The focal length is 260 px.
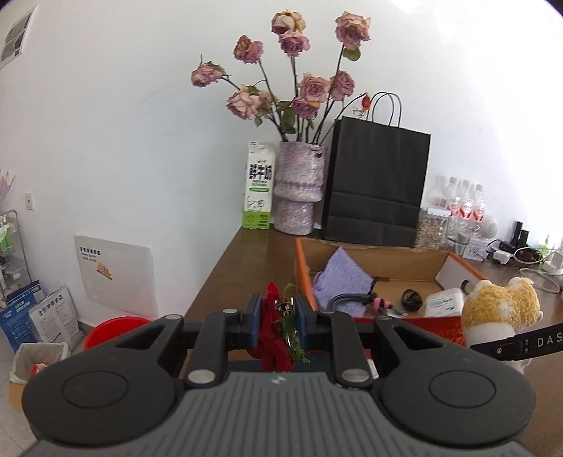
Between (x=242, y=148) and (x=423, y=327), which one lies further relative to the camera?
(x=242, y=148)

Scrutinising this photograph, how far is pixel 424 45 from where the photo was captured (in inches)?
23.25

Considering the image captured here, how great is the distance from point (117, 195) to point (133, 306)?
0.473 m

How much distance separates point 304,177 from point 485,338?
1.795ft

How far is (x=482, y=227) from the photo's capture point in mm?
710

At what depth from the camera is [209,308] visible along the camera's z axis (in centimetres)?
35.8

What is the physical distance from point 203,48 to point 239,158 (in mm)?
395

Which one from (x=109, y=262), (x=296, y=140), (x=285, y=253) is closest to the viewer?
(x=285, y=253)

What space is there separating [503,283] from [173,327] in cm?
76.9

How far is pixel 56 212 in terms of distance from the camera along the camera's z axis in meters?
0.871

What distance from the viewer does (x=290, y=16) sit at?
0.427m

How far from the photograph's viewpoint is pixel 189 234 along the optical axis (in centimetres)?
84.9

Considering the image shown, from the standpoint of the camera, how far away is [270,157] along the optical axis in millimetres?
669

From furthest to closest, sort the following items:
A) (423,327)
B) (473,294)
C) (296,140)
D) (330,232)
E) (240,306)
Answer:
(330,232)
(296,140)
(240,306)
(423,327)
(473,294)

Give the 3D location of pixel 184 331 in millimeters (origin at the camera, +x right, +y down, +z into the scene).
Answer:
(-35, 36, 89)

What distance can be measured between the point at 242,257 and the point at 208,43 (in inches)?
26.67

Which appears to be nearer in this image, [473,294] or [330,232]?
[473,294]

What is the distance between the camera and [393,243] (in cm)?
68.7

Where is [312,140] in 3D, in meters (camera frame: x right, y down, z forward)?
(0.084, -0.238, 0.627)

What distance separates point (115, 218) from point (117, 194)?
9.5 centimetres

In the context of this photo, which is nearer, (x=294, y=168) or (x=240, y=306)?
(x=240, y=306)

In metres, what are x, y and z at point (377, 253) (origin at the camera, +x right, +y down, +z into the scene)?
(0.184, 0.035, 0.471)

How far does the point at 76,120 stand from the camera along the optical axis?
74.0 centimetres
